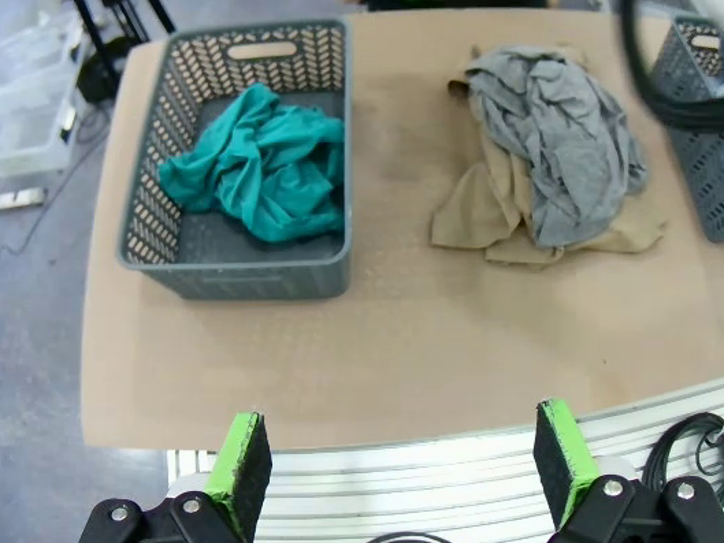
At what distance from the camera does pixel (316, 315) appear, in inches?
21.0 inches.
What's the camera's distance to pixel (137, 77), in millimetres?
667 millimetres.
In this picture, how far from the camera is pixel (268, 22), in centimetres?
52.0 centimetres.
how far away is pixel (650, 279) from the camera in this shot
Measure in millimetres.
528 millimetres.
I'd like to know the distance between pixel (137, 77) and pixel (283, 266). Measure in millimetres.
464 millimetres.
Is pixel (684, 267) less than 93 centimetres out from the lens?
Yes.
